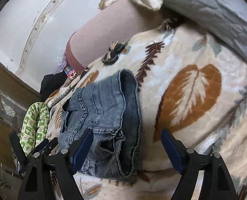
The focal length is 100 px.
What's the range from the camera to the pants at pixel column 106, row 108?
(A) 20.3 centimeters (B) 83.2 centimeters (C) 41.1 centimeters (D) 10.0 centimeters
(A) 20.3 centimeters
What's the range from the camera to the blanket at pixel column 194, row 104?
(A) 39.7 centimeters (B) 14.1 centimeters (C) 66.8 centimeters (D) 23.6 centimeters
(B) 14.1 centimeters
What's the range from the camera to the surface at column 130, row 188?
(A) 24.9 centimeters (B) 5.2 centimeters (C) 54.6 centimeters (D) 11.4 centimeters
(D) 11.4 centimeters
